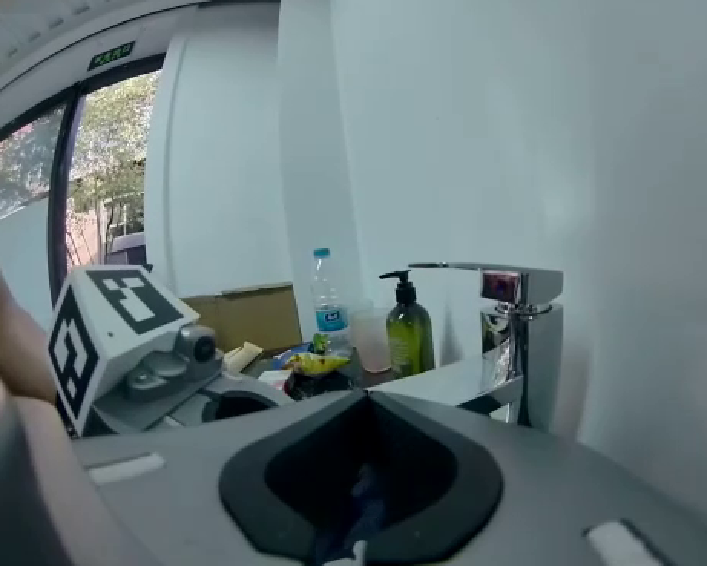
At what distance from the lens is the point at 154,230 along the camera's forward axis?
780mm

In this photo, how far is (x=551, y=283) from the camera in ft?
0.380

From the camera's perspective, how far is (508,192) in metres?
0.187

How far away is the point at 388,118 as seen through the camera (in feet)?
1.237

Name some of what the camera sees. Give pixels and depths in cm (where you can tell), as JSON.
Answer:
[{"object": "cloth", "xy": [365, 479]}, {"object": "faucet", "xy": [526, 339], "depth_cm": 11.5}]

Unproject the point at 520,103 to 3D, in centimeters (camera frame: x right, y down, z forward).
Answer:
(14.9, -16.3, 14.6)

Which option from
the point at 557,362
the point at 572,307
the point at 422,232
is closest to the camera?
the point at 557,362

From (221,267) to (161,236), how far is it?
29.6 cm

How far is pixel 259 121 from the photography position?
2.785 ft

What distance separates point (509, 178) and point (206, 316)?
99.9 cm

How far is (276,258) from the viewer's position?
89.1 cm

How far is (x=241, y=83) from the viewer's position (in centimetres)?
82.1

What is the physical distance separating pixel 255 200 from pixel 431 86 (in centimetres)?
79.5

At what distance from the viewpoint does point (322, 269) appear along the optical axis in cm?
44.4

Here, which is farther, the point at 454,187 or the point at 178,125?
the point at 178,125

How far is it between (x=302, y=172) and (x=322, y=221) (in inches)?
5.99

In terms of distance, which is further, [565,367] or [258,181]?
[258,181]

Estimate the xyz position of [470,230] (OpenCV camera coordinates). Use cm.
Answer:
(13.6, -6.1, 24.8)
